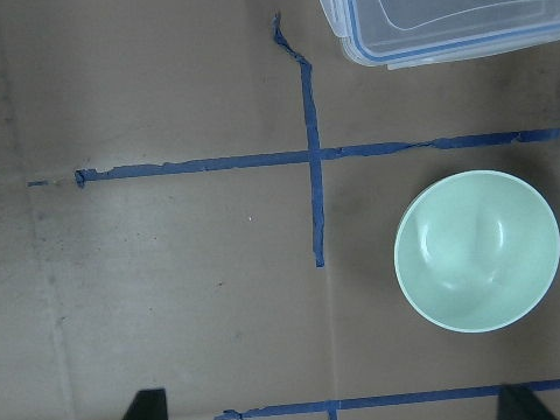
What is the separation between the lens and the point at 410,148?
1.543ft

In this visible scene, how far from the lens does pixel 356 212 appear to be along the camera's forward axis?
481mm

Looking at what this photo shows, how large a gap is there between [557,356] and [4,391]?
0.523 meters

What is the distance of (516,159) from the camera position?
1.551ft

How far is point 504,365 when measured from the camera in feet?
1.674

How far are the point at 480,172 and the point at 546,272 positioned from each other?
0.105 metres

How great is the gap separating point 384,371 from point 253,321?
133mm

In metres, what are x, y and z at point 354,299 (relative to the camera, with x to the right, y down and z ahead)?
(0.068, 0.082, 0.497)

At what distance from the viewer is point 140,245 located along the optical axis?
1.592 ft

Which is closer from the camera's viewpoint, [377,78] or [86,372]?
[377,78]

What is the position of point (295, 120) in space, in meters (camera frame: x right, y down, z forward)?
(0.014, -0.077, 0.464)

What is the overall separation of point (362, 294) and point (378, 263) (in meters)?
0.033

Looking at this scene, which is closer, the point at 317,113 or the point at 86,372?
the point at 317,113

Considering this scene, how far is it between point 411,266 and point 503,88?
0.174 m

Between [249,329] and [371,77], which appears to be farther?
[249,329]

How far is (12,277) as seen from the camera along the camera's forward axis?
49.1cm

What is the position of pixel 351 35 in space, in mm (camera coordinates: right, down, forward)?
(51, -124, 380)

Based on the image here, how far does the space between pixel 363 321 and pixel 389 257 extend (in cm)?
6.5

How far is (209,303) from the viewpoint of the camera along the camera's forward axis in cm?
49.6

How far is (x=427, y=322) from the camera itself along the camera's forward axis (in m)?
0.502

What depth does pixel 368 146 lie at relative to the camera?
469 mm
